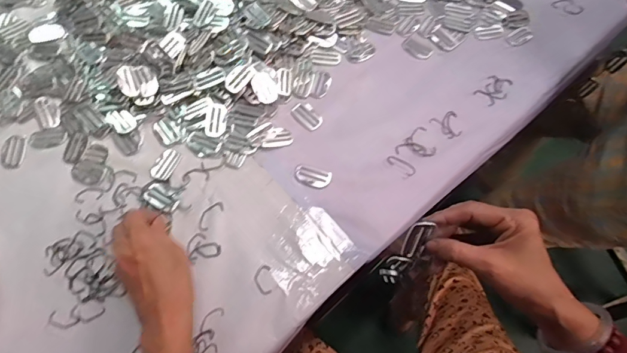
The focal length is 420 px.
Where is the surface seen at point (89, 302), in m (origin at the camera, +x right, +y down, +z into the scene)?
(-0.260, 0.146, 0.486)

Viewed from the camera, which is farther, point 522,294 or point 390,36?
point 390,36

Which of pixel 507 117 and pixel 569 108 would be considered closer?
pixel 507 117

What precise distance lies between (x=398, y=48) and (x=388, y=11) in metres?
0.071

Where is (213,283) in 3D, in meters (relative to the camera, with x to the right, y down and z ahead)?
(-0.119, 0.127, 0.499)

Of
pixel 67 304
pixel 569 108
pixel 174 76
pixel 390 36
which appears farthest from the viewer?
pixel 569 108

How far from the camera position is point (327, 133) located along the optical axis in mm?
587

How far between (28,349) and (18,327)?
0.028 meters

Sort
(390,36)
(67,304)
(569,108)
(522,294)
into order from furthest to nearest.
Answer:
(569,108), (390,36), (67,304), (522,294)

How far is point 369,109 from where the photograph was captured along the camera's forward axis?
0.606 metres

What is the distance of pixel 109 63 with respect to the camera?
59.6cm

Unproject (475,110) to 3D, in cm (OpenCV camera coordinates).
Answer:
(23.7, -9.6, 61.4)

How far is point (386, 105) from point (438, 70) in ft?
0.342

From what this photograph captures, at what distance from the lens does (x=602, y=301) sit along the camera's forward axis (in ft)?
4.027

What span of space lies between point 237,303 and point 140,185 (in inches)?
7.97

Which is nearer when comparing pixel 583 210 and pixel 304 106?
pixel 304 106

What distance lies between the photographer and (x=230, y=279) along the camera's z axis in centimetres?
50.1

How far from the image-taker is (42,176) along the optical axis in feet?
1.807

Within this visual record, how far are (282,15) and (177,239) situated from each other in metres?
0.359

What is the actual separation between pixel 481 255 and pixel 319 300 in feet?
0.722

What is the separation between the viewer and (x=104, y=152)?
1.852ft

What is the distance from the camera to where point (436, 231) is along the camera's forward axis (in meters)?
0.368

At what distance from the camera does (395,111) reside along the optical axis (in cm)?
61.0
